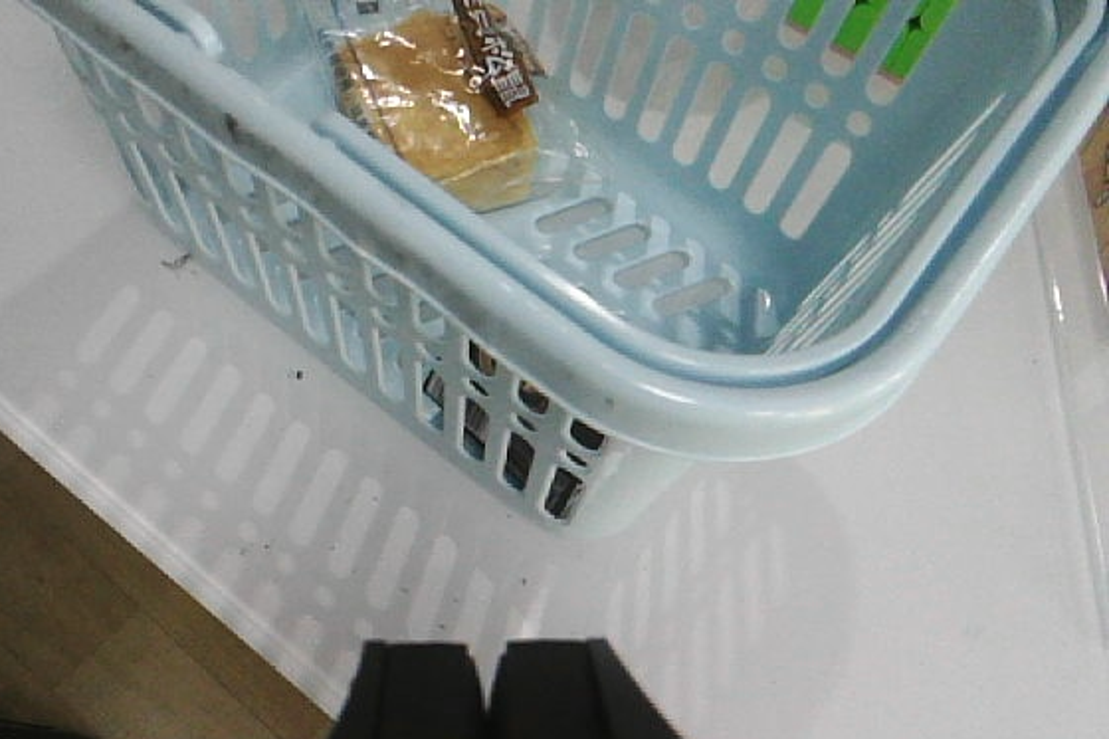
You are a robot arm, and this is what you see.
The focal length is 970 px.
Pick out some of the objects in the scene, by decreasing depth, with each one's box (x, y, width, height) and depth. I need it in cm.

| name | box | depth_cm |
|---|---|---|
| light blue plastic basket | [26, 0, 1083, 533] | 42.6 |
| packaged bread | [323, 0, 216, 212] | 40.1 |

